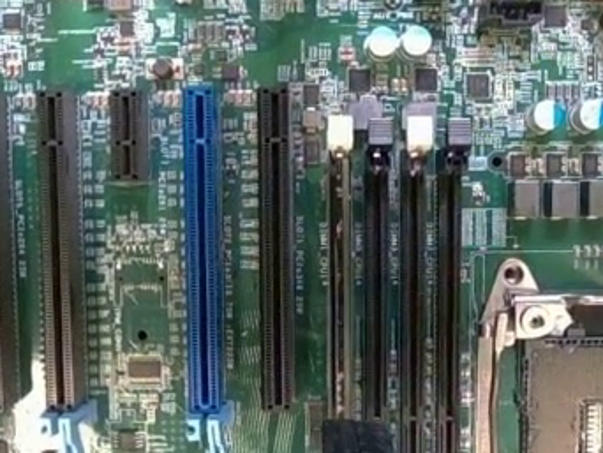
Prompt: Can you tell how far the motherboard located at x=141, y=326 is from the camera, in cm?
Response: 20 cm.

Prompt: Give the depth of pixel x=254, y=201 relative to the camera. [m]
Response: 0.20 m.

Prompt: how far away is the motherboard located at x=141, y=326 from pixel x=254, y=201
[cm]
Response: 5 cm.

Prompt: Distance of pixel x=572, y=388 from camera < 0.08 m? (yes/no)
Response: No.

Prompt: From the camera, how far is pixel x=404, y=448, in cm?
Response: 20 cm.

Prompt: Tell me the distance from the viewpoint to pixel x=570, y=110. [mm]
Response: 199 mm.

